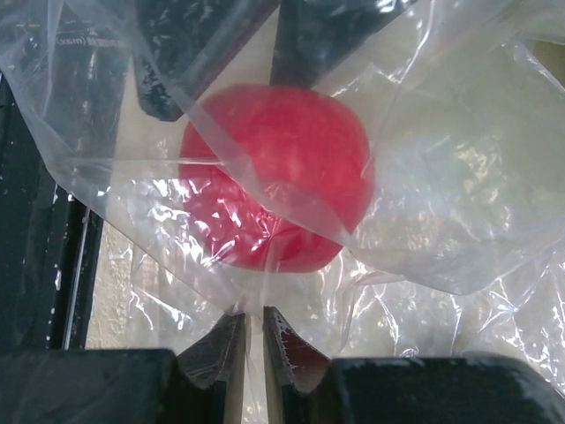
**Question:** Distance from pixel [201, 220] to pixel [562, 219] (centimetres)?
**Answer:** They're about 17.4cm apart.

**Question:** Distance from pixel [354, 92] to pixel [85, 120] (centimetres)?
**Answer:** They're about 13.7cm apart.

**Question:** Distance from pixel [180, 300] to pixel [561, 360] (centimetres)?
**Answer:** They're about 19.0cm apart.

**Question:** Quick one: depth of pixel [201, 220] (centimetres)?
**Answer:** Close to 14.2cm.

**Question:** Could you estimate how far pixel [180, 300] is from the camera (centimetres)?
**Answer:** About 19.1cm.

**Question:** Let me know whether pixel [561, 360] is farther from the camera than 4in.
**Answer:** yes

